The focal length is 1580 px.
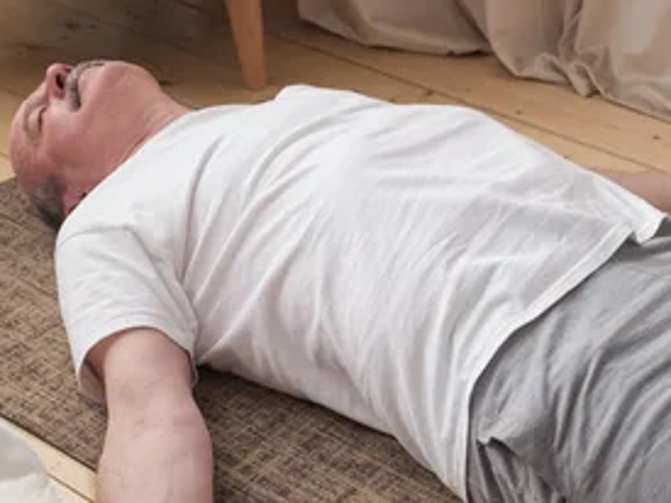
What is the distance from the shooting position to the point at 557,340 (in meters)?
1.50

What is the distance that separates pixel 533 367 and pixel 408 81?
4.09 ft

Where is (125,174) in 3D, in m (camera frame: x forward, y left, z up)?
(1.81, 0.24, 0.09)

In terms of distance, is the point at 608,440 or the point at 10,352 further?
the point at 10,352

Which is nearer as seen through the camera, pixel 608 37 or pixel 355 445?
pixel 355 445

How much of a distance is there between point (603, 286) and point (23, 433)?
2.19 ft

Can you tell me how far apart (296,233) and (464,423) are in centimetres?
29

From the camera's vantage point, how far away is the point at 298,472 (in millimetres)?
1697

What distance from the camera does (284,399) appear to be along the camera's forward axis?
181cm

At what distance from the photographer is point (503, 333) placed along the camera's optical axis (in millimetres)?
1514

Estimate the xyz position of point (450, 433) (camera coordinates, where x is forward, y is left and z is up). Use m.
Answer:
(1.54, -0.11, -0.18)

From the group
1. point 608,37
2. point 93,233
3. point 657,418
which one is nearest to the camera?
point 657,418

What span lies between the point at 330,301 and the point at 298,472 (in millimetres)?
198

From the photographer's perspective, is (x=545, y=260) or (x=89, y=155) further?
(x=89, y=155)

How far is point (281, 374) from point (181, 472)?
0.26 meters

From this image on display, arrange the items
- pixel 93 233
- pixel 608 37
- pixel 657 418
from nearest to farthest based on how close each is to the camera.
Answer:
pixel 657 418, pixel 93 233, pixel 608 37

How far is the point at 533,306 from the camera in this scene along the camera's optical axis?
1.53 m

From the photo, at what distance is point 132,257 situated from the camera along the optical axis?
1.68m

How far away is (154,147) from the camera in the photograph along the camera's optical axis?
72.5 inches

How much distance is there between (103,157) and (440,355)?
55 centimetres

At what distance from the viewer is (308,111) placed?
181 cm

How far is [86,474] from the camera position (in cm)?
170

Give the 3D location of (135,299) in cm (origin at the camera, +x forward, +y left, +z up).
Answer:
(164, 21, -5)
